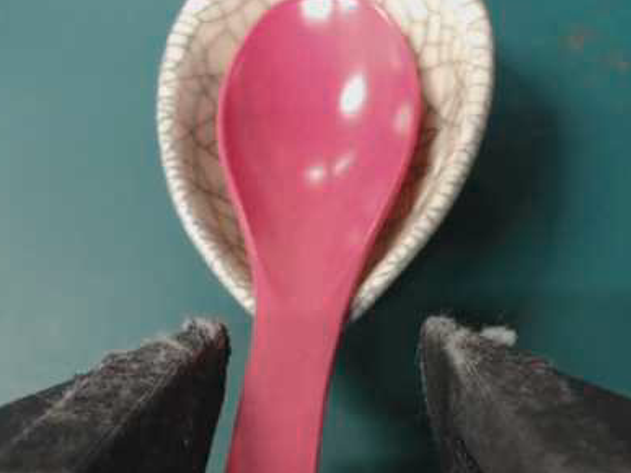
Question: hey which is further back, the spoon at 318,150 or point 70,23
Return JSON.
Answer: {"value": "point 70,23"}

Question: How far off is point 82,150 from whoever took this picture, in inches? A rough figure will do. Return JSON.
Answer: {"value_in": 9}

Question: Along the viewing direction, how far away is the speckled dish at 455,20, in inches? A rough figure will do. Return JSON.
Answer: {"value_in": 8}

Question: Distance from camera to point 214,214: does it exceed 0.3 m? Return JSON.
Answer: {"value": false}

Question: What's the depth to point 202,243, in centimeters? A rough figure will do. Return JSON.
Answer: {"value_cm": 18}

